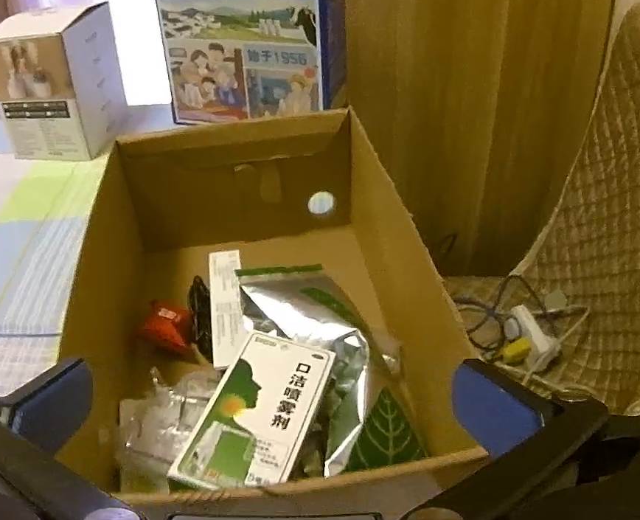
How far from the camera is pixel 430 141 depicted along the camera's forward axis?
2.845 feet

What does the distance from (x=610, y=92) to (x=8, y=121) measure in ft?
2.769

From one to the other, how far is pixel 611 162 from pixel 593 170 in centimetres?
4.7

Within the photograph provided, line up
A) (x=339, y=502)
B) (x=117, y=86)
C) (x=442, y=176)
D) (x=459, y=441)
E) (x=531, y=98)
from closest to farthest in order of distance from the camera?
(x=339, y=502) → (x=459, y=441) → (x=117, y=86) → (x=531, y=98) → (x=442, y=176)

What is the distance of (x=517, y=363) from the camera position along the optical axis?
78.7cm

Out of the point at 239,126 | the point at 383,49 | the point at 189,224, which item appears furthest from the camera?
the point at 383,49

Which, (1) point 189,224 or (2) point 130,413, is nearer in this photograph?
(2) point 130,413

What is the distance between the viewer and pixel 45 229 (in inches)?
21.83

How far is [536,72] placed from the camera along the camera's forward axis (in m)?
0.808

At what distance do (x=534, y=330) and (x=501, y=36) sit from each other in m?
0.447

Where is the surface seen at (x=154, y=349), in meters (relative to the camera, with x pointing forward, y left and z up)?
(0.422, 0.130, -0.072)

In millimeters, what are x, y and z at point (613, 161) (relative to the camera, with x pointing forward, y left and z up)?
(720, -433, 137)

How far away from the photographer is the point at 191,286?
17.70 inches

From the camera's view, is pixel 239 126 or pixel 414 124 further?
pixel 414 124

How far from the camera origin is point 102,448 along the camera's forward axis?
299 millimetres

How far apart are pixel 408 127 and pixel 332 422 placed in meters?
0.632

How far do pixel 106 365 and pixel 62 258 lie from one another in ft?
0.753

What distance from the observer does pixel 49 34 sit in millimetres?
543

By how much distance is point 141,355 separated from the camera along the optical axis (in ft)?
1.357

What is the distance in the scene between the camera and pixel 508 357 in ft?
2.559

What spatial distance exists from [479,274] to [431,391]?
2.566ft

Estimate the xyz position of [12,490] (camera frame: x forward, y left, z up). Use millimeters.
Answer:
(61, 40, -32)

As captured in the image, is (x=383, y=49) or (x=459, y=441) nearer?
(x=459, y=441)
